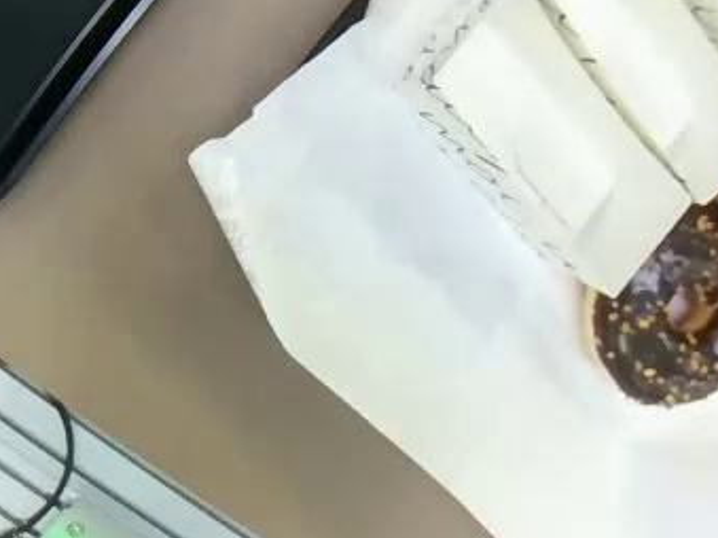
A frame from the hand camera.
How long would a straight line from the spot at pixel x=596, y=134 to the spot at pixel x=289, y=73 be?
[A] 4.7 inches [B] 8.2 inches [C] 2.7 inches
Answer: [A]
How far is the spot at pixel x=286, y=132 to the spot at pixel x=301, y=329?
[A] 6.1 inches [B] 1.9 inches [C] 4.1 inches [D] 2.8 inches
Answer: [D]
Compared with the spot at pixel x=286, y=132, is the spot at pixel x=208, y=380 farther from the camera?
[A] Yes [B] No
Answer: [A]
